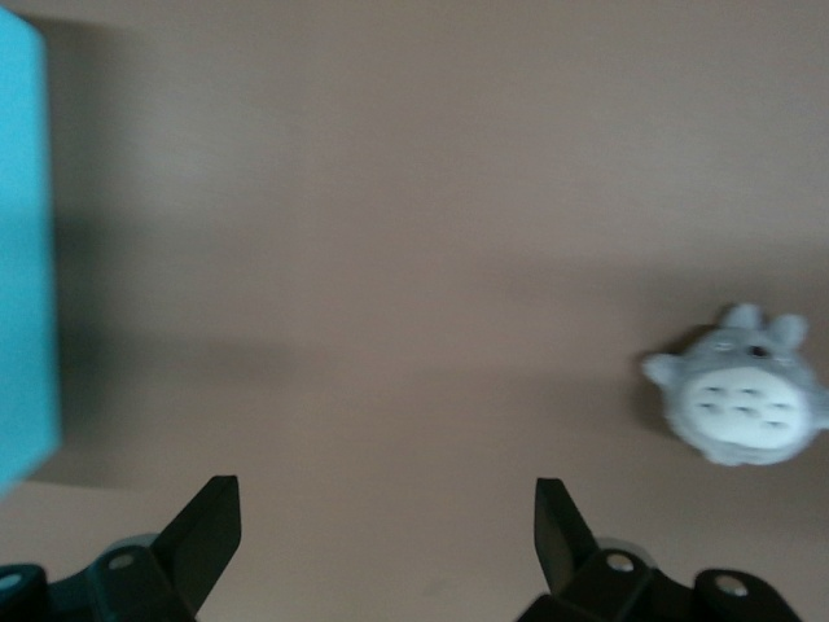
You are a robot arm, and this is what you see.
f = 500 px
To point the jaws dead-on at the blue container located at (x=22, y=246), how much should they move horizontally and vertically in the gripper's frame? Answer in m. Left: 0.246 m; up: 0.093 m.
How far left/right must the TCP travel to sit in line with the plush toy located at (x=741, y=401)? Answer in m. Right: 0.224 m.
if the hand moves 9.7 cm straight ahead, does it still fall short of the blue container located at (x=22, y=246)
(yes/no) Yes.
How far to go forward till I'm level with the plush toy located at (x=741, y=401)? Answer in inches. 6.5 in.
